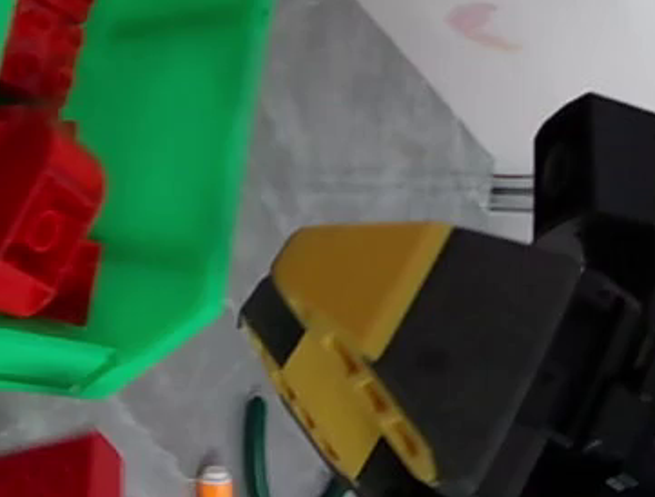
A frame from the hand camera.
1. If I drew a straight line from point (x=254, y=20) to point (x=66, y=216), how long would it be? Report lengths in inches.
About 3.8 inches.
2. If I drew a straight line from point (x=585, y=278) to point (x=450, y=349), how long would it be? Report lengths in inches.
About 1.5 inches.
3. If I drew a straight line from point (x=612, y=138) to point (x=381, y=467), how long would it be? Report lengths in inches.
About 4.8 inches.
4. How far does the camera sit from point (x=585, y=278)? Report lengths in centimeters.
About 16.8 centimeters.
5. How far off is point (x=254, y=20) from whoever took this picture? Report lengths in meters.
About 0.266 meters.
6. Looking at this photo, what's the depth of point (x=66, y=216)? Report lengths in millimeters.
About 230 millimeters.
